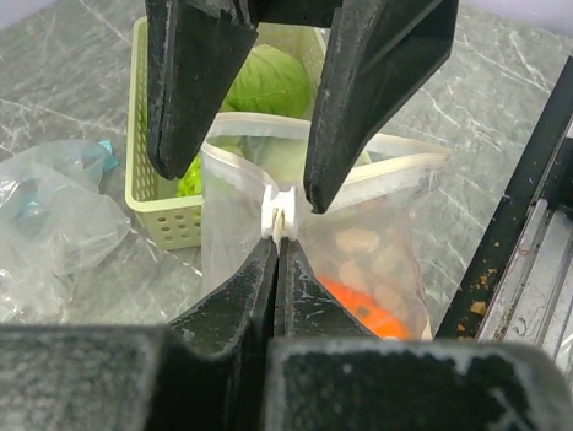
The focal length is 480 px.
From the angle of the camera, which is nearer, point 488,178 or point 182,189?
point 182,189

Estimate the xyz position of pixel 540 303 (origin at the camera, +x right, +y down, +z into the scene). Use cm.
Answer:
(22.9, 8.0, 42.8)

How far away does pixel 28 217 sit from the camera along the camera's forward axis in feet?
1.411

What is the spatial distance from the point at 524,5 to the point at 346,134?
0.779 m

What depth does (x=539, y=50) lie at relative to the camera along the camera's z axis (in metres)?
0.659

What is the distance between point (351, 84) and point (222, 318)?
0.207ft

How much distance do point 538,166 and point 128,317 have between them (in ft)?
1.518

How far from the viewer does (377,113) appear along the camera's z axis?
0.455 ft

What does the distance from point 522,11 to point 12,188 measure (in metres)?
0.757

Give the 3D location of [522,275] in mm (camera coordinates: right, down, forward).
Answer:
(222, 56, 446)

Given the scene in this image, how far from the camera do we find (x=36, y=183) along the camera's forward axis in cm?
41.7

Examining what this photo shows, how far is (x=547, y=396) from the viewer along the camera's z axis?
0.033 meters

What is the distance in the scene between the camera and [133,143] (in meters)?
0.435

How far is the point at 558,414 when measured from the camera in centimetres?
3.2

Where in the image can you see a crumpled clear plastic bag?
(34, 216)

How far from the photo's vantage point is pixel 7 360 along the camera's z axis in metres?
0.034

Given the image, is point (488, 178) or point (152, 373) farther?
point (488, 178)

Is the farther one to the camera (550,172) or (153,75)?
(550,172)
